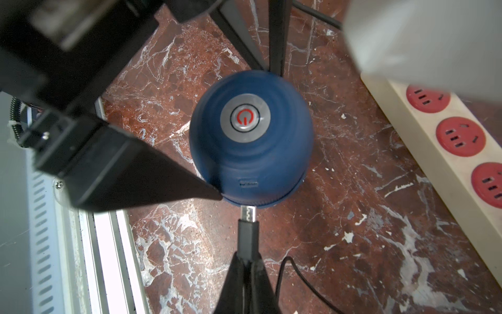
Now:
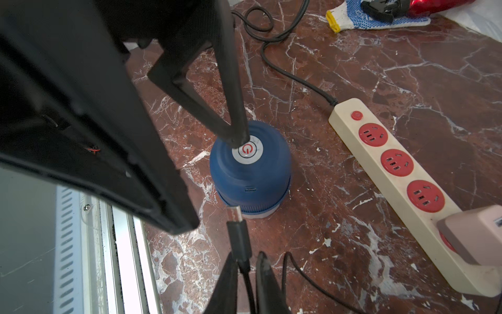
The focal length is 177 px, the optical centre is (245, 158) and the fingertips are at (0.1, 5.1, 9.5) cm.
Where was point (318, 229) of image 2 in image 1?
[337, 220]
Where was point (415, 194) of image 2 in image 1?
[484, 183]
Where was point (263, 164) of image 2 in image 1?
[271, 145]
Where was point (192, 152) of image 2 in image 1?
[180, 119]
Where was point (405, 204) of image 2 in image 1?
[465, 195]
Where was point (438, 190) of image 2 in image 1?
out of view
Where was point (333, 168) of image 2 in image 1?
[362, 141]
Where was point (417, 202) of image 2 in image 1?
[486, 194]
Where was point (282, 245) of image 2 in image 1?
[290, 238]
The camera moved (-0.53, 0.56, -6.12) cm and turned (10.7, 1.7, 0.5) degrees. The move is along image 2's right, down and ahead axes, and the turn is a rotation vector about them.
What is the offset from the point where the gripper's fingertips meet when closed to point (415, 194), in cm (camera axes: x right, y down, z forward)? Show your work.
In image 1: (484, 183)
Lens distortion: small
Corrected for the turn = (484, 183) rotated by (-10.7, -1.7, -0.5) degrees = (480, 214)
Disparity in x = 480 - 415 = 65 px
Pixels from centre = 480 - 245 = 235 px
Depth = (focal length * move right - pixels from centre * move ahead) / disparity = (177 * (-0.53) - 235 * (-6.12)) / 65 = (-93.81 - (-1438.2)) / 65 = 1344.39 / 65 = 20.7 cm
Right of the camera ≈ 20.1 cm
Down from the camera ≈ 4.0 cm
Offset = (right, down, depth) - fingertips = (20.1, 4.0, 20.7) - (0.1, 5.1, 9.5) = (20.0, -1.1, 11.2) cm
Would closing now pinch that exact spot? no
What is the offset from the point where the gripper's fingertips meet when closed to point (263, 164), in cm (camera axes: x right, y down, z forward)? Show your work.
In image 1: (271, 145)
Lens distortion: small
Corrected for the turn = (271, 145) rotated by (-10.7, -1.7, -0.5) degrees = (266, 178)
Disparity in y = 178 - 164 = 14 px
Pixels from centre = 178 - 158 = 20 px
Depth = (focal length * move down - pixels from centre * move ahead) / disparity = (177 * 0.56 - 20 * (-6.12)) / 14 = (99.12 - (-122.4)) / 14 = 221.52 / 14 = 15.8 cm
Right of the camera = (x - centre x) * depth / focal length = (263 - 245) * 15.8 / 177 = 1.6 cm
Down from the camera = (y - centre y) * depth / focal length = (164 - 158) * 15.8 / 177 = 0.5 cm
Offset = (right, down, depth) - fingertips = (1.6, 0.5, 15.8) - (0.1, 5.1, 9.5) = (1.5, -4.6, 6.3) cm
Would closing now pinch that exact spot? no
